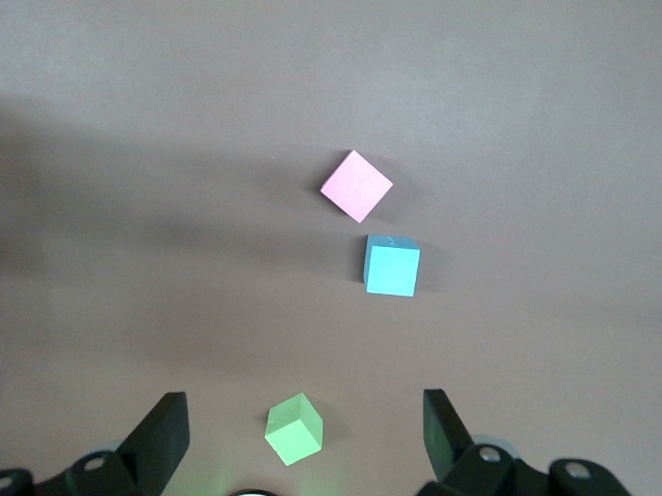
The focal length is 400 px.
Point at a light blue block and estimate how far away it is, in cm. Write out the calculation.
Location: (391, 257)
Edges: (388, 293), (394, 237)
Span in pixels = √((394 - 388)² + (293 - 237)²) = 56 px
Actual span ≈ 7.2 cm
Depth = focal length × actual span / span in pixels = 400 × 7.2 / 56 = 51.4 cm
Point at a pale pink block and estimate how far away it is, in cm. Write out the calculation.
Location: (357, 186)
Edges: (339, 207), (373, 166)
Span in pixels = √((373 - 339)² + (207 - 166)²) = 53 px
Actual span ≈ 5.9 cm
Depth = focal length × actual span / span in pixels = 400 × 5.9 / 53 = 44.5 cm
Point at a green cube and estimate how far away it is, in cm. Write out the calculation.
Location: (293, 434)
Edges: (280, 403), (308, 455)
Span in pixels = √((308 - 280)² + (455 - 403)²) = 59 px
Actual span ≈ 8.3 cm
Depth = focal length × actual span / span in pixels = 400 × 8.3 / 59 = 56.3 cm
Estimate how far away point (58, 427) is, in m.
0.63
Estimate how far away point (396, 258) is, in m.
0.48
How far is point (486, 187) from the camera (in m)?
0.51
